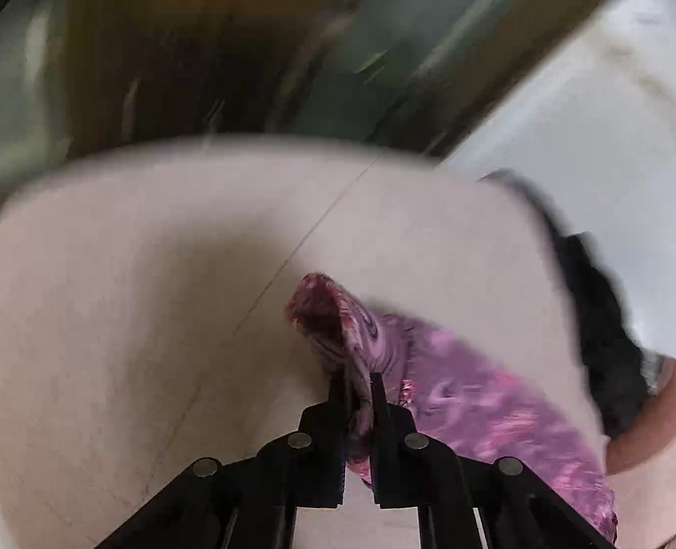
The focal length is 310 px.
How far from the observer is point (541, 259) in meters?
0.479

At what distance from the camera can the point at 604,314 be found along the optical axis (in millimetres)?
370

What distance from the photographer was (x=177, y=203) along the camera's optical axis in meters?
0.223

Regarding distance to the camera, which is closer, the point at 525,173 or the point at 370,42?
the point at 370,42

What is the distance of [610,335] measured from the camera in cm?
35.2

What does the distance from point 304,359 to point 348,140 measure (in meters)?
0.682

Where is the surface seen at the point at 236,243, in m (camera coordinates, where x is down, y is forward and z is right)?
(-0.025, 0.229, -0.079)

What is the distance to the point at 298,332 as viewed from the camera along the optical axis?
0.214 meters

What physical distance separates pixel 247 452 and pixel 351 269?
17.1 cm

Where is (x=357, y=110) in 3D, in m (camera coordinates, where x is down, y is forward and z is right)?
(-0.399, 0.660, 0.041)

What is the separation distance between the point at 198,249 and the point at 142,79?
440mm

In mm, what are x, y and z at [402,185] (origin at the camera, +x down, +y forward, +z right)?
(-119, 386, 84)

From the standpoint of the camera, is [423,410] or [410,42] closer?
[423,410]

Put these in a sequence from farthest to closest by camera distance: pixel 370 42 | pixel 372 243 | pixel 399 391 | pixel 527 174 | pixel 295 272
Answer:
pixel 527 174 → pixel 370 42 → pixel 372 243 → pixel 295 272 → pixel 399 391

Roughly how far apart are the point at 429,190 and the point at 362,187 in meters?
0.129

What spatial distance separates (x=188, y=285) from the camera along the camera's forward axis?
19.4cm

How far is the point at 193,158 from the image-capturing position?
256mm

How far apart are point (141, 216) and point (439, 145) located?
2.920 ft

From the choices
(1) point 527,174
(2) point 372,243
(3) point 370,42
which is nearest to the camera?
(2) point 372,243

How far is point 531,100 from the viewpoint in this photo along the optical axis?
0.682 metres

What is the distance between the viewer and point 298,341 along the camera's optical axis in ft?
0.688

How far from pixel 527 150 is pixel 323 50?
0.690m

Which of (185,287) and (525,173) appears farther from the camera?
(525,173)
